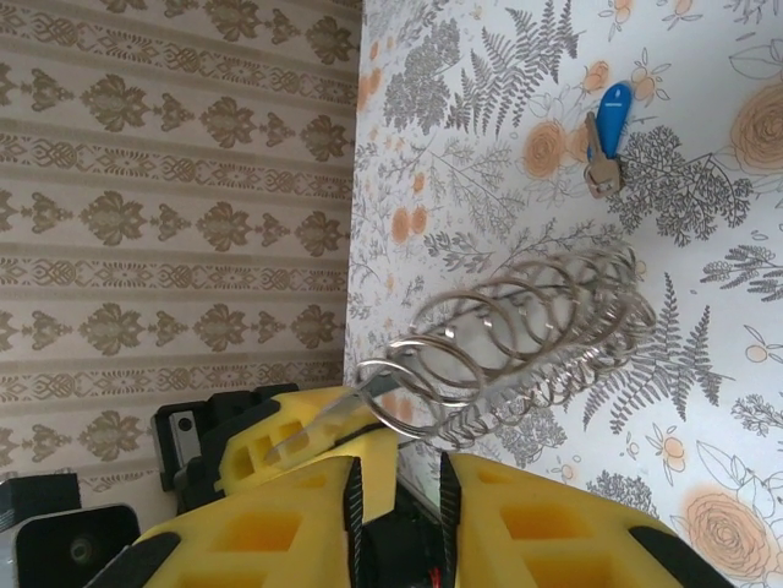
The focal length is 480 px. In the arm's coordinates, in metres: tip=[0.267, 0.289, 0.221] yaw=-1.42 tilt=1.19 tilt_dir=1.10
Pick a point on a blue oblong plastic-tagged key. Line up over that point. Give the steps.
Blue oblong plastic-tagged key: pixel (616, 103)
Spot straight below the gripper: right of the image
Offset right in the image: about -0.093 m
Offset up in the image: about 0.171 m
Image right, in the arm's axes = (cos(yaw), sin(yaw)) = (cos(-1.42), sin(-1.42)) = (0.150, -0.989)
Image up, in the arm's axes = (-sin(yaw), cos(yaw)) = (0.989, 0.150)
Move = offset right * image right + offset up * image up = -0.093 * (0.150, -0.989) + 0.171 * (0.989, 0.150) = (0.155, 0.118) m
Goal = tip + move = (0.267, 0.289) + (0.155, 0.118) = (0.422, 0.407) m
Distance to move = sqrt(0.155^2 + 0.118^2) = 0.195 m
Lined up already (within 0.02 m)? 0.195 >= 0.02, so no
